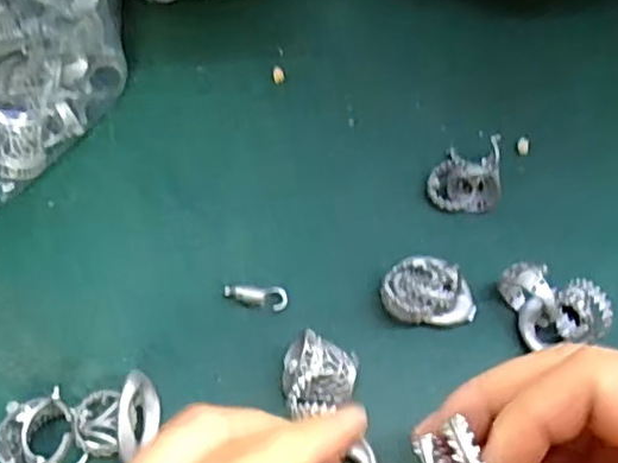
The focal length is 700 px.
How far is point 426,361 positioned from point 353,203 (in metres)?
0.079

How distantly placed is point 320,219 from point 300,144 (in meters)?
0.041

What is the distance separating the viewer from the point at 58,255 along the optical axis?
29.7cm

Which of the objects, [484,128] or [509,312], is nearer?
[509,312]

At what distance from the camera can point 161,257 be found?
29.6cm

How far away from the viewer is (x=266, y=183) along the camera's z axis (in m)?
0.315

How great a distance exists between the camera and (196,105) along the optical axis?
337 mm

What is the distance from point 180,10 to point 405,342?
0.210 meters

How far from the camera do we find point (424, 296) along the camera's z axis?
27.3 centimetres

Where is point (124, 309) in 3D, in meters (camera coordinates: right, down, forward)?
(-0.076, 0.032, 0.286)

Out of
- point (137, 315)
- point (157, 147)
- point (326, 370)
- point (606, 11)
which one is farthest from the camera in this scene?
point (606, 11)

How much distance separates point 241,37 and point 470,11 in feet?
0.411

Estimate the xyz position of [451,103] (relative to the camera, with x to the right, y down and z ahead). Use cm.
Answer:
(7.1, -6.4, 34.7)

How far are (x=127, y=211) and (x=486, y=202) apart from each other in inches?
6.31

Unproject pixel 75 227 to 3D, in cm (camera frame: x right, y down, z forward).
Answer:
(-10.1, -0.2, 30.4)

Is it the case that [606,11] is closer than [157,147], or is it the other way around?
[157,147]

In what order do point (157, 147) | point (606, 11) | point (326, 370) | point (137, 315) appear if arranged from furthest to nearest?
point (606, 11), point (157, 147), point (137, 315), point (326, 370)

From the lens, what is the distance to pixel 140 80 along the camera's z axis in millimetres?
343

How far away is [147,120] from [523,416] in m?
0.226

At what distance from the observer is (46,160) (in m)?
0.312

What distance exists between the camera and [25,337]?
27.9cm

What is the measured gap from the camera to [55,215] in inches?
12.10
